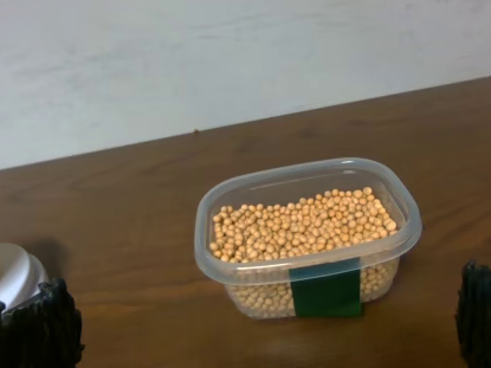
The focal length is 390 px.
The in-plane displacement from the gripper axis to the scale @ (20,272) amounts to 20.7 centimetres left and 14.1 centimetres down.
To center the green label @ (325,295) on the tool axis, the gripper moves 4.6 centimetres right and 11.4 centimetres down.
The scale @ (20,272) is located 31.6 centimetres from the end effector's fingertips.
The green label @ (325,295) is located 18.4 centimetres from the end effector's fingertips.
